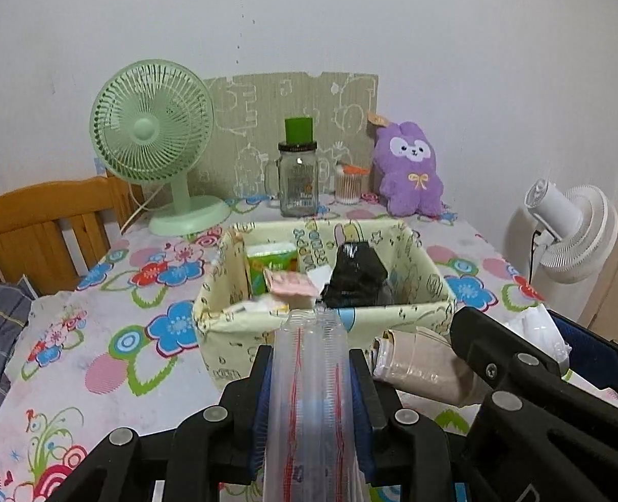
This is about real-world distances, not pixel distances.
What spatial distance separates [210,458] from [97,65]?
820mm

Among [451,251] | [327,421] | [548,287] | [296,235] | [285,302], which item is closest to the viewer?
[327,421]

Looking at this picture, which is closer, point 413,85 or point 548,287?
point 413,85

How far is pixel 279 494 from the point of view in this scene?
7.0cm

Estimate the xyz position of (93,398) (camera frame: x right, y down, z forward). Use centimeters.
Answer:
(-21.8, 14.4, 23.4)

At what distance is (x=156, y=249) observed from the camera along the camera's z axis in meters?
0.503

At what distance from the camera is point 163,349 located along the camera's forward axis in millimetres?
302

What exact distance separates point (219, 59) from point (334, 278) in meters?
0.568

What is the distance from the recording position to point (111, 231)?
2.335 ft

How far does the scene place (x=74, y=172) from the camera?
627 millimetres

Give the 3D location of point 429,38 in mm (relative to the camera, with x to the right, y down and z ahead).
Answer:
(273, -493, 559)

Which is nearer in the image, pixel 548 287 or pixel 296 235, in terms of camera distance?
pixel 296 235

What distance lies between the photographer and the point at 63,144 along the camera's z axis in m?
0.585

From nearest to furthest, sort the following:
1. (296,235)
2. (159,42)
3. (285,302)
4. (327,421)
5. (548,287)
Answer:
(327,421) → (285,302) → (296,235) → (159,42) → (548,287)

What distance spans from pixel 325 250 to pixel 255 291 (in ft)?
0.291

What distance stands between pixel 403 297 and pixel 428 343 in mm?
211

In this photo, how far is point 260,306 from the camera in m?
0.238

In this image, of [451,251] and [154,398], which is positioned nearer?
[154,398]

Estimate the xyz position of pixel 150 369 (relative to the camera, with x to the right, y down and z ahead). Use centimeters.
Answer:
(-16.3, 11.9, 27.6)

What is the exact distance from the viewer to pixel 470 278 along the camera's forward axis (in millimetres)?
407

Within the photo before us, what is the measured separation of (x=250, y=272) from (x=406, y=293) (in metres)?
0.162

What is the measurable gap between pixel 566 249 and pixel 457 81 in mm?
492

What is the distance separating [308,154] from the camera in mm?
551
